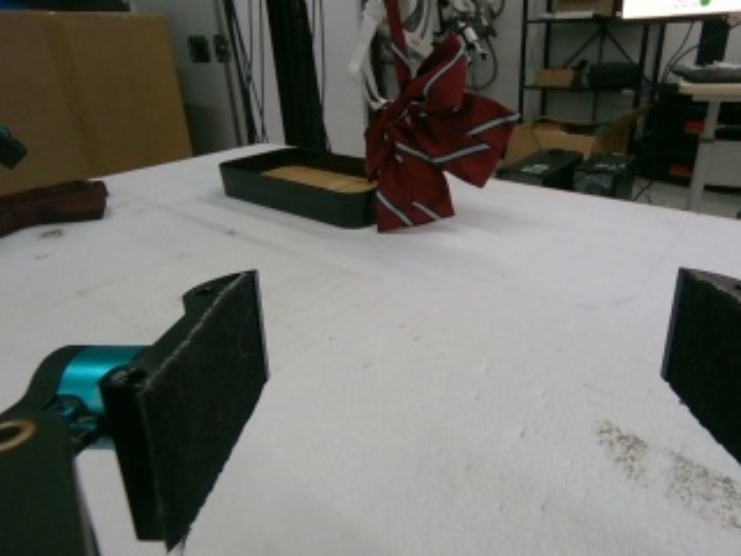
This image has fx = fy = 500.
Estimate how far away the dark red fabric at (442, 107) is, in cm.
36.5
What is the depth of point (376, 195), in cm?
40.5
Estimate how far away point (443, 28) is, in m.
2.785
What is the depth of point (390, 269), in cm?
34.2
